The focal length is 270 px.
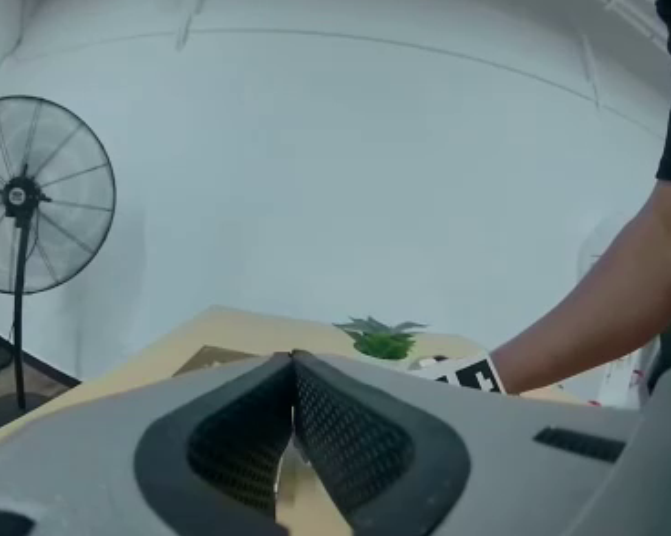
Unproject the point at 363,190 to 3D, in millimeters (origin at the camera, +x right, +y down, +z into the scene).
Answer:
(130, -335, 1184)

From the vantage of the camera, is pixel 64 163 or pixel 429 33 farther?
pixel 429 33

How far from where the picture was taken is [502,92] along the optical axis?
1230 mm

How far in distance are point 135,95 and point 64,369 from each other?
1.613 metres

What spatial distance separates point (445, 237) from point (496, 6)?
1.577 metres

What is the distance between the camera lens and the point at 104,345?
111.1 centimetres

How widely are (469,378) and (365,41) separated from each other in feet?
5.027

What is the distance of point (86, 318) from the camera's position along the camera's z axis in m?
1.087

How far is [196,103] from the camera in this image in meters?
1.066

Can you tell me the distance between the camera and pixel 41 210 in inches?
27.46

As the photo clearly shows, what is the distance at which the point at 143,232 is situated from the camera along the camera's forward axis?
3.576ft

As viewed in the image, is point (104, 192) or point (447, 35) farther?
point (447, 35)

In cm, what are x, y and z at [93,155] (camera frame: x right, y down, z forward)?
(-95.4, -42.0, 77.2)

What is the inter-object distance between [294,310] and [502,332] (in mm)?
1004

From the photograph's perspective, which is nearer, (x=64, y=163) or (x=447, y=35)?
(x=64, y=163)

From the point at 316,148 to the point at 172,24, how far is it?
1.178 metres

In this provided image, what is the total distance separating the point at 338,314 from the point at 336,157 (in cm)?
68.7

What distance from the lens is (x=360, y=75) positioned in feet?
3.755

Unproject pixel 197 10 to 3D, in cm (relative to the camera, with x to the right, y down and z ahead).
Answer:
(-73.2, -146.5, 101.4)

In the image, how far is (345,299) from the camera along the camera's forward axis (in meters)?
1.210

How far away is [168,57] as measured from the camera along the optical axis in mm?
1022
